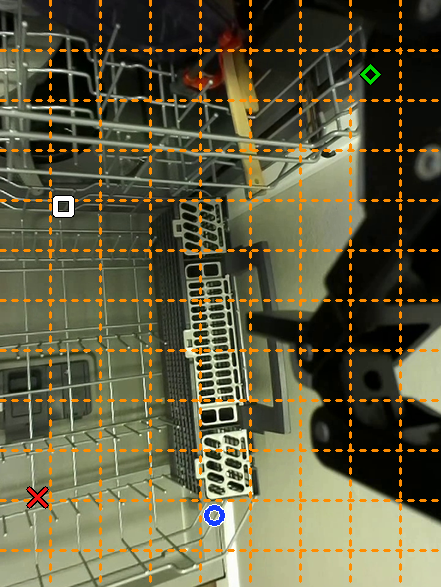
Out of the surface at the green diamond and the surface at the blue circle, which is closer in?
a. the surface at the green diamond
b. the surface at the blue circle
a.
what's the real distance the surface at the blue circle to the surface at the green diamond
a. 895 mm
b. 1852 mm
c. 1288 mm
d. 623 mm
a.
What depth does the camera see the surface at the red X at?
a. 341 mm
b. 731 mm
b.
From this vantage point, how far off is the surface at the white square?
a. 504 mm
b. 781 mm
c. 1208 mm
b.
